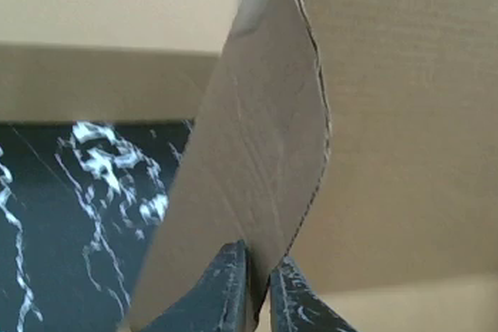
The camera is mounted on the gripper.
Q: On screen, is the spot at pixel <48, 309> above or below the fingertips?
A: below
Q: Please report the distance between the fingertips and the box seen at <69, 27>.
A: 10.9 inches
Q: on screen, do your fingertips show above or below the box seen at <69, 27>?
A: below
